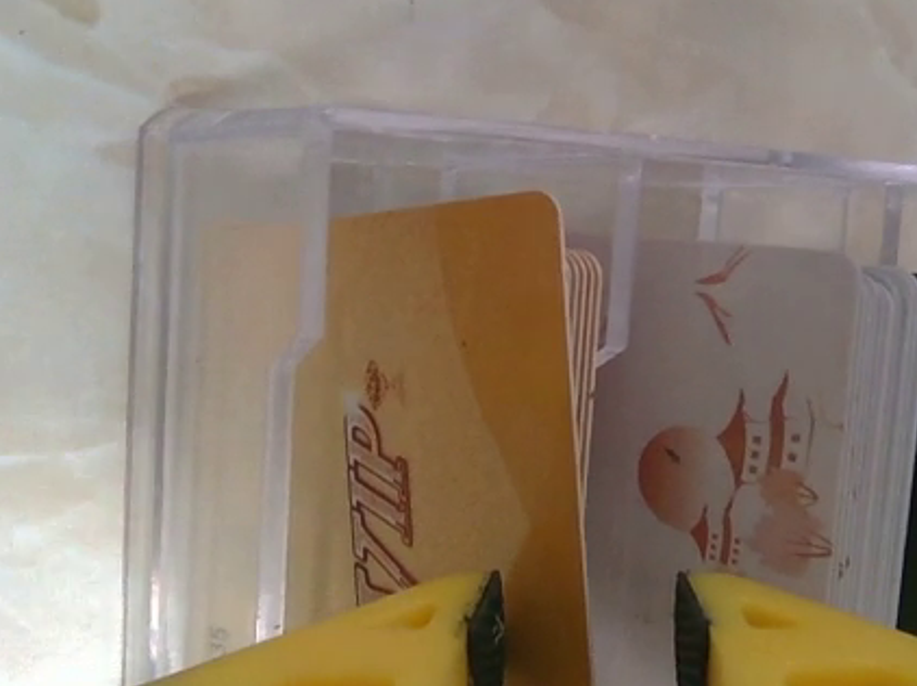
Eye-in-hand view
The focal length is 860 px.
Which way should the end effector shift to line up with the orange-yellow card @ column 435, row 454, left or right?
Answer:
Pretty sure it's left.
